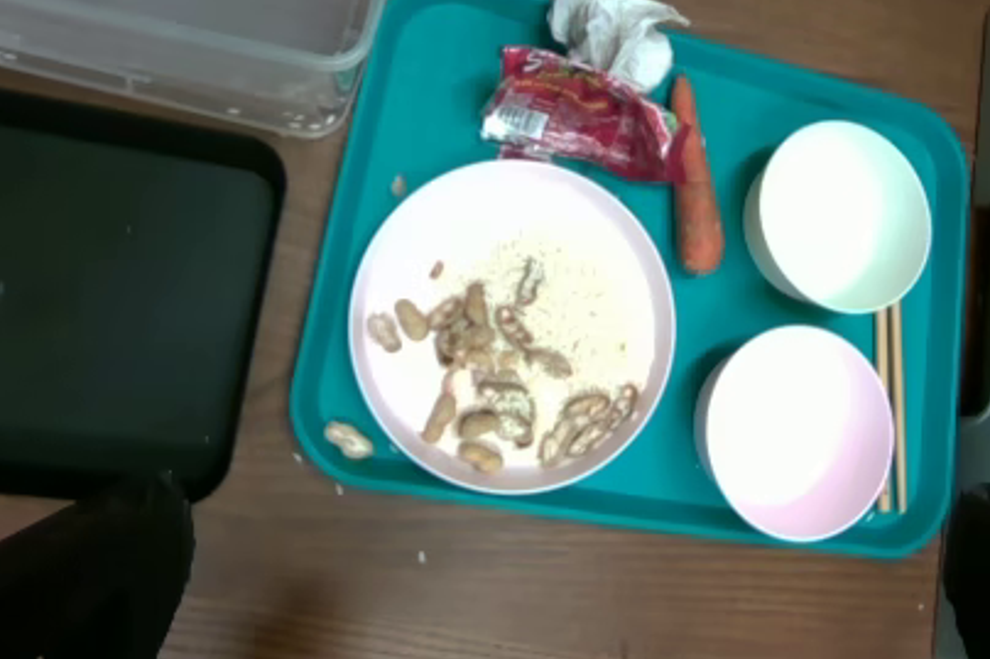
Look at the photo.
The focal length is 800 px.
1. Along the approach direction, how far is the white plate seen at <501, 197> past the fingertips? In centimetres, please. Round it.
35 cm.
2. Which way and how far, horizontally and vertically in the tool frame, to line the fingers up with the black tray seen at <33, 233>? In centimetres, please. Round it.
28 cm left, 11 cm down.
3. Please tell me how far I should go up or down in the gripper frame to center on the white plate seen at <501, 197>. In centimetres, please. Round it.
11 cm down.
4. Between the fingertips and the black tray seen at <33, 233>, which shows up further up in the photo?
The black tray seen at <33, 233>.
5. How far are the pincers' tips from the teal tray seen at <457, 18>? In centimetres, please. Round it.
43 cm.
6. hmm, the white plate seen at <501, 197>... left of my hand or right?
Left.
